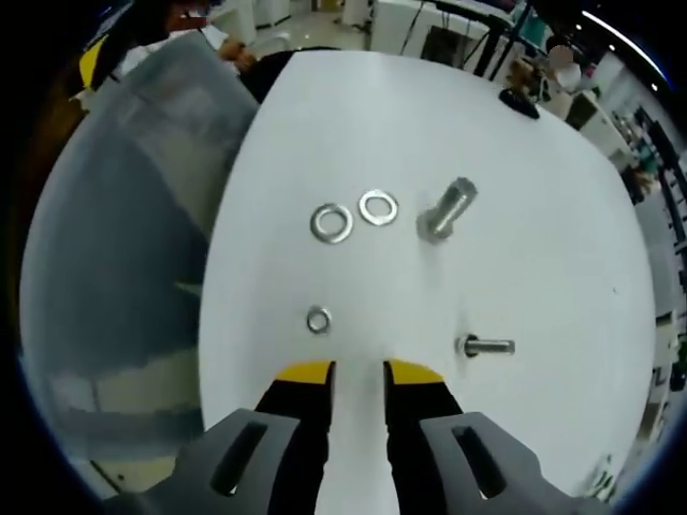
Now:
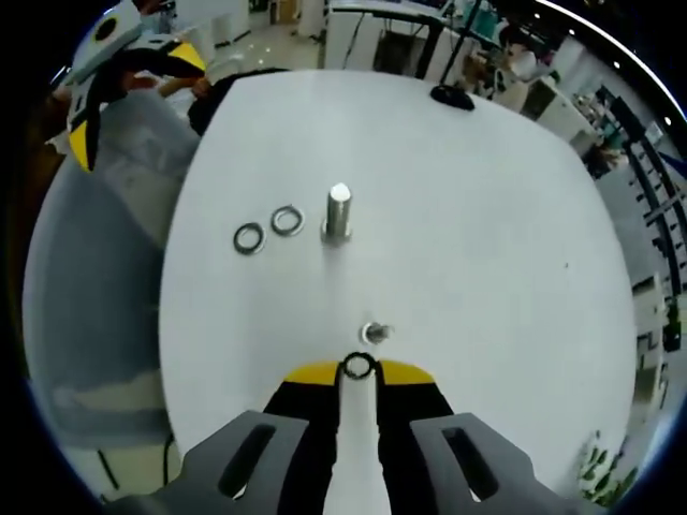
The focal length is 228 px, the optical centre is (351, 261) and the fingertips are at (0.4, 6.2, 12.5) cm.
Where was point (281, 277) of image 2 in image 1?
[371, 273]
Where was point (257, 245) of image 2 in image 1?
[340, 232]
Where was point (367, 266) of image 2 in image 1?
[452, 268]
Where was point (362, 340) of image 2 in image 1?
[458, 352]
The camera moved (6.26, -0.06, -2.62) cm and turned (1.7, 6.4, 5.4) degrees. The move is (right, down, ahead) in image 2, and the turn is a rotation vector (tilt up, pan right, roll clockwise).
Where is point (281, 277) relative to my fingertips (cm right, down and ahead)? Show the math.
In image 1: (371, 273)
Lens distortion: small
Corrected for the turn = (371, 273) rotated by (-1.7, -6.4, -5.4) degrees = (347, 279)
Parallax in x = 347 − 281 = 66 px
Pixels from centre = 347 − 351 = -4 px
Depth = (focal length × move right − pixels from centre × move ahead) / parallax = (228 × 6.26 − (-4) × (-2.62)) / 66 = (1427.28 − 10.48) / 66 = 1416.8 / 66 = 21.5 cm
Right of the camera ≈ -6.8 cm
Down from the camera ≈ 1.6 cm
Offset = (right, down, depth) − fingertips = (-6.8, 1.6, 21.5) − (0.4, 6.2, 12.5) = (-7.2, -4.6, 9.0) cm
Is that point where the fingertips would close? no
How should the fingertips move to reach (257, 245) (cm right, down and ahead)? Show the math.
In image 1: (340, 232)
Lens distortion: too large to triangulate
Depth by eye ≈ 21.2 cm
Right of the camera ≈ -9.4 cm
Down from the camera ≈ -1.6 cm
Offset = (right, down, depth) − fingertips = (-9.4, -1.6, 21.2) − (0.4, 6.2, 12.5) = (-9.8, -7.8, 8.7) cm
Is that point where the fingertips would close? no
